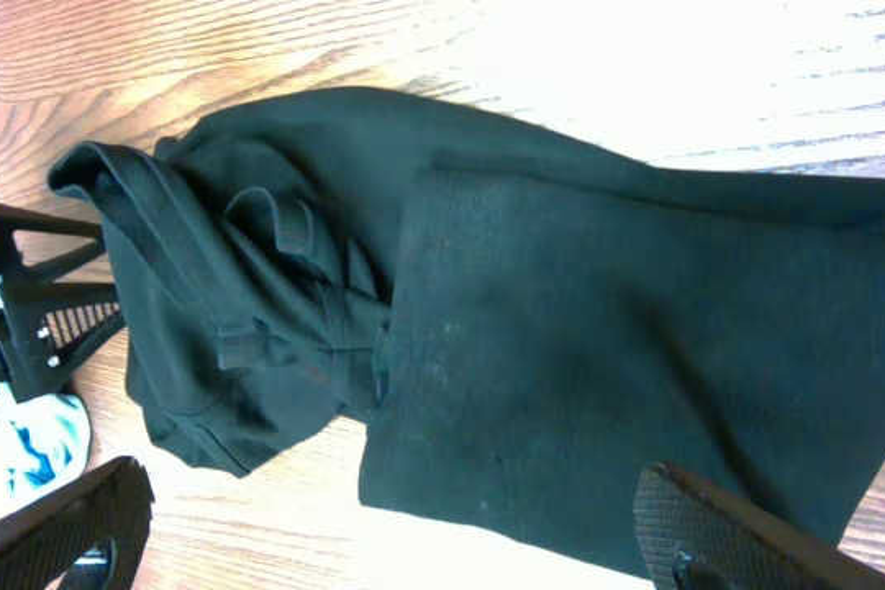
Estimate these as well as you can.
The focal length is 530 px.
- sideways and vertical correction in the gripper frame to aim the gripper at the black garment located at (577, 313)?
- 7.5 centimetres right, 2.7 centimetres down.
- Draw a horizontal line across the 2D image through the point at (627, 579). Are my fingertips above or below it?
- Above.
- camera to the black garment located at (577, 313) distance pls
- 21.7 centimetres.
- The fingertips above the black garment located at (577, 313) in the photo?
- No.
